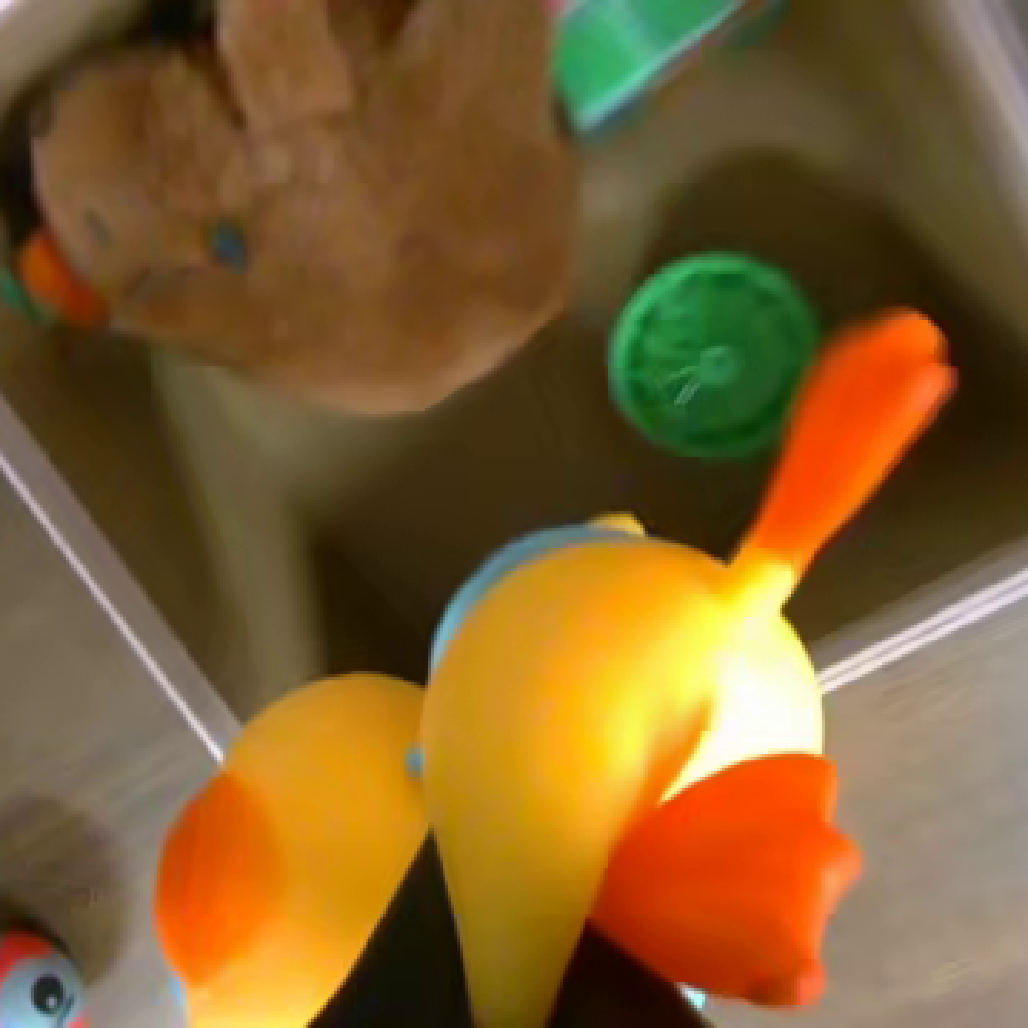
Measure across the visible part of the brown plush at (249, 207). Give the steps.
Physical size: about 10.5 cm
Edge pixels: (44, 207), (575, 207)
Size in pixels = 575 - 44 = 531 px
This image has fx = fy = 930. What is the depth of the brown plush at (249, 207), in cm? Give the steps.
Distance from the camera = focal length * physical size / size in pixels = 930 * 10.5 / 531 = 18.4 cm
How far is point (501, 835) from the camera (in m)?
0.072
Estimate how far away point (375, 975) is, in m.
0.060
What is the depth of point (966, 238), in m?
0.191
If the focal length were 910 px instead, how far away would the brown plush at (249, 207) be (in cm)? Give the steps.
Distance from the camera = focal length * physical size / size in pixels = 910 * 10.5 / 531 = 18.0 cm
